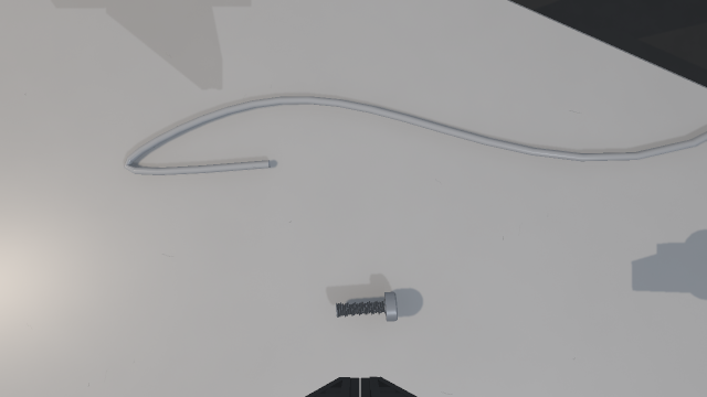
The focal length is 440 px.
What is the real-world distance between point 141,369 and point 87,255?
7.1 cm

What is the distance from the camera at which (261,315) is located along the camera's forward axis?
24.3cm

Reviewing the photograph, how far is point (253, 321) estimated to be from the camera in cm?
24.3

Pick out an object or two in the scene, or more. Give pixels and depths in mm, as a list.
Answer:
- bolt (371, 308): 232 mm

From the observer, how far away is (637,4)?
893mm

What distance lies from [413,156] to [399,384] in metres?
0.12

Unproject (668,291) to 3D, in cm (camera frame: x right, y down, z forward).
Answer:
(17.1, 5.1, 23.9)

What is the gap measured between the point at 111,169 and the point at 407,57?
0.18 metres

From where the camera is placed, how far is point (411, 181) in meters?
0.25

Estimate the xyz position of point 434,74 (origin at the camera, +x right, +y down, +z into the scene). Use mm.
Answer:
(46, -71, 250)

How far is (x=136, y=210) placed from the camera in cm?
24.9

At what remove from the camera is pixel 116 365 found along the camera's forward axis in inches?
9.56

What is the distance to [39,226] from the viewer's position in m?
0.25

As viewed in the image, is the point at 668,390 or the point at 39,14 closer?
the point at 668,390

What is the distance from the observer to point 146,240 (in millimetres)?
247

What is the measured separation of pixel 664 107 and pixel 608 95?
0.03m
